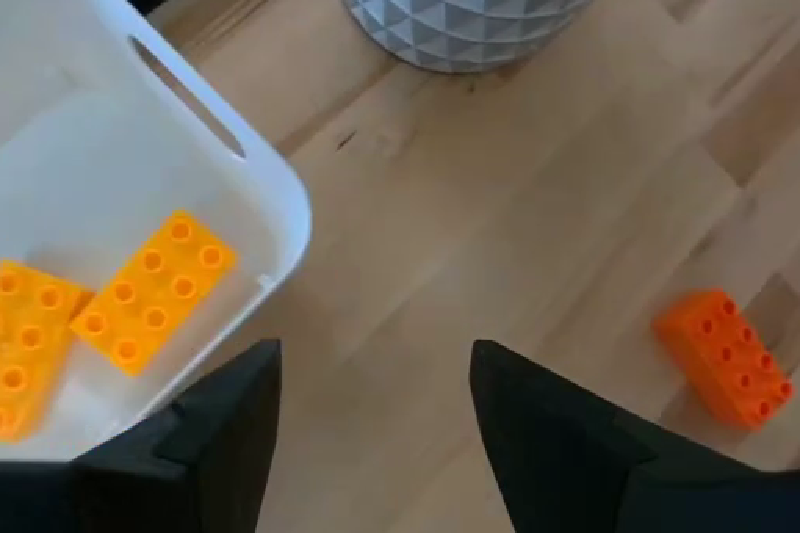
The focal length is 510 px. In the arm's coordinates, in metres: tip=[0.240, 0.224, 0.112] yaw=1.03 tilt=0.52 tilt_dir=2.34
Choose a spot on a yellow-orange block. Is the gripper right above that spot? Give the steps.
Yellow-orange block: pixel (176, 267)
Where the gripper would land: (321, 361)
Offset right in the picture ≈ -0.061 m
Offset up in the picture ≈ 0.038 m
Picture right, in the arm's axes = (cos(yaw), sin(yaw)) = (cos(1.03), sin(1.03)) = (0.515, 0.857)
Picture up, in the arm's axes = (-sin(yaw), cos(yaw)) = (-0.857, 0.515)
Move = offset right × picture right + offset up × picture up = -0.061 × (0.515, 0.857) + 0.038 × (-0.857, 0.515) = (-0.064, -0.033) m
Target = tip + move = (0.240, 0.224) + (-0.064, -0.033) = (0.176, 0.191) m
Distance to move = √((-0.064)² + (-0.033)²) = 0.072 m
Lined up (within 0.02 m)? 0.072 ≥ 0.02, so no
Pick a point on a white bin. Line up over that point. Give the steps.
White bin: pixel (30, 152)
Where the gripper would land: (321, 361)
Offset right in the picture ≈ -0.128 m
Offset up in the picture ≈ 0.090 m
Picture right, in the arm's axes = (cos(yaw), sin(yaw)) = (cos(1.03), sin(1.03)) = (0.515, 0.857)
Picture up, in the arm's axes = (-sin(yaw), cos(yaw)) = (-0.857, 0.515)
Move = offset right × picture right + offset up × picture up = -0.128 × (0.515, 0.857) + 0.090 × (-0.857, 0.515) = (-0.143, -0.063) m
Target = tip + move = (0.240, 0.224) + (-0.143, -0.063) = (0.097, 0.161) m
Distance to move = √((-0.143)² + (-0.063)²) = 0.156 m
Lined up before the move (within 0.02 m)? 0.156 ≥ 0.02, so no
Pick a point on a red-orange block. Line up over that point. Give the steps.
Red-orange block: pixel (708, 337)
Where the gripper would land: (321, 361)
Offset right in the picture ≈ 0.187 m
Offset up in the picture ≈ 0.011 m
Picture right, in the arm's axes = (cos(yaw), sin(yaw)) = (cos(1.03), sin(1.03)) = (0.515, 0.857)
Picture up, in the arm's axes = (-sin(yaw), cos(yaw)) = (-0.857, 0.515)
Move = offset right × picture right + offset up × picture up = 0.187 × (0.515, 0.857) + 0.011 × (-0.857, 0.515) = (0.087, 0.166) m
Target = tip + move = (0.240, 0.224) + (0.087, 0.166) = (0.327, 0.390) m
Distance to move = √(0.087² + 0.166²) = 0.187 m
Lined up before the move (within 0.02 m)? 0.187 ≥ 0.02, so no
